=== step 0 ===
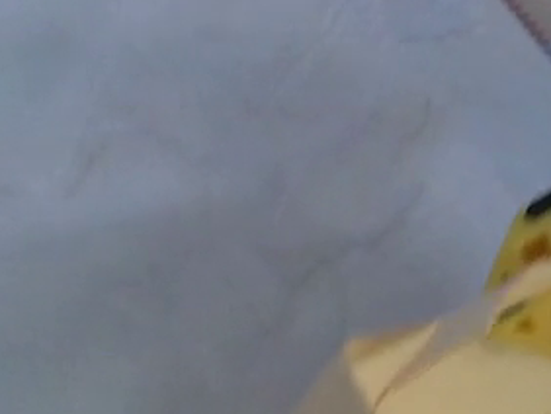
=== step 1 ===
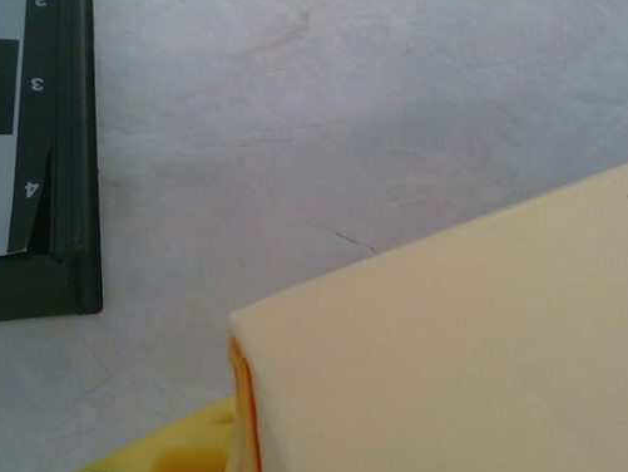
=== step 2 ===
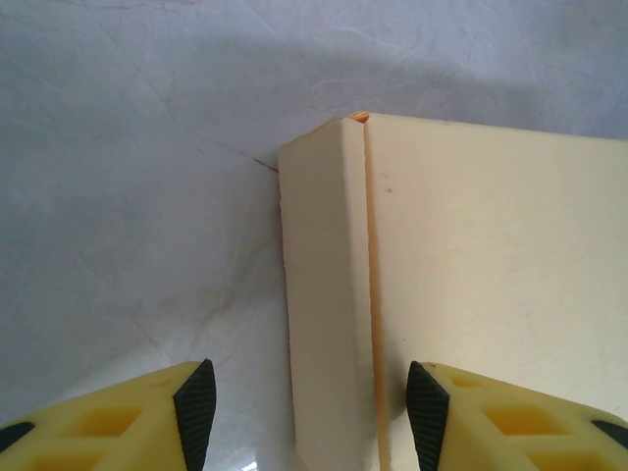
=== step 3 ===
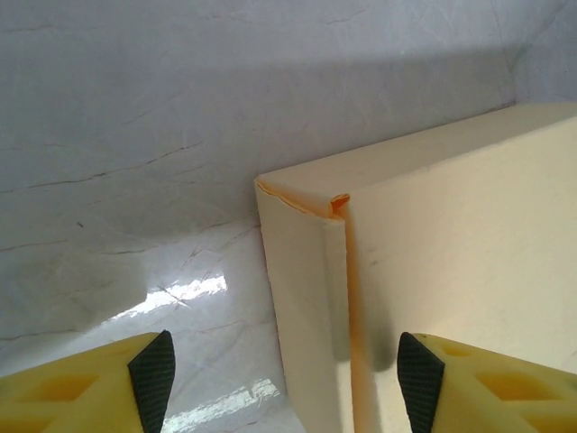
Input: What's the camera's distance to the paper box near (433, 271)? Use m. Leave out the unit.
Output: 0.098
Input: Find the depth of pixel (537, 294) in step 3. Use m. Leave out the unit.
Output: 0.131
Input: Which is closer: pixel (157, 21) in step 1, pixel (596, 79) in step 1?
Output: pixel (157, 21) in step 1
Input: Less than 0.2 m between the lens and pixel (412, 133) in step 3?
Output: yes
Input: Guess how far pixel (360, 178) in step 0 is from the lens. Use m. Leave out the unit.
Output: 0.450
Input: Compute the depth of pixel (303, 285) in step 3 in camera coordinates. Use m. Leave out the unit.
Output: 0.098
